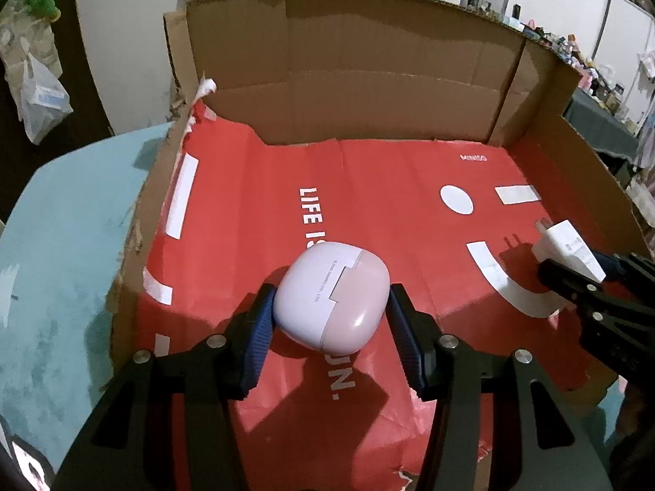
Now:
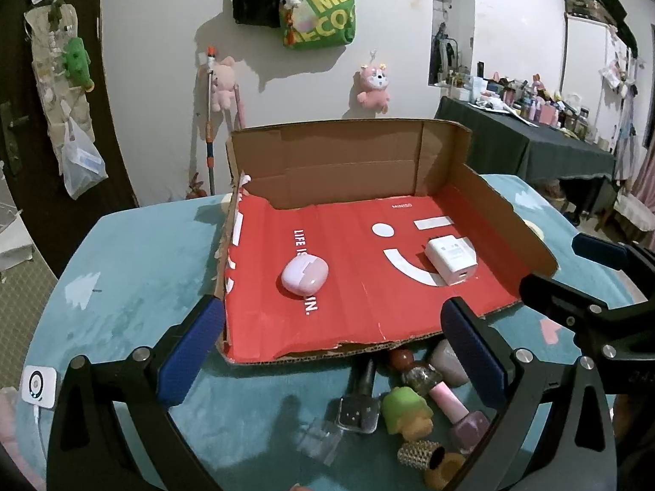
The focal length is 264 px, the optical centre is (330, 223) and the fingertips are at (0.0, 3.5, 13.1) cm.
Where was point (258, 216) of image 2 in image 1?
[233, 158]
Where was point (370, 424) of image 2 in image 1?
out of view
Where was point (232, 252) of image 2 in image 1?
[166, 255]
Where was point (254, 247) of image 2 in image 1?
[222, 230]
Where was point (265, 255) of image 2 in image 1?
[243, 248]
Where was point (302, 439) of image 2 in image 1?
out of view
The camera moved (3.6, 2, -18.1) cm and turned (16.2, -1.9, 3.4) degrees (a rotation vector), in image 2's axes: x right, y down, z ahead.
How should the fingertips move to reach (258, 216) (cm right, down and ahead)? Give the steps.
Match in image 1: (233, 158)
Lens distortion: too large to triangulate
Depth ≈ 36.5 cm
Right of the camera ≈ -10.3 cm
Down from the camera ≈ -1.0 cm
Offset = (right, down, depth) - fingertips = (-10.3, -1.0, 36.5) - (0.0, 3.5, 13.1) = (-10.3, -4.5, 23.4) cm
Between the fingers? no
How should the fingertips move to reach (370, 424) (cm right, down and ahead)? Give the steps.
Match in image 1: out of view, so can't triangulate
Depth ≈ 16.1 cm
Right of the camera ≈ 3.1 cm
Down from the camera ≈ 15.8 cm
Offset = (right, down, depth) - fingertips = (3.1, 15.8, 16.1) - (0.0, 3.5, 13.1) = (3.1, 12.3, 3.0) cm
Between the fingers? no
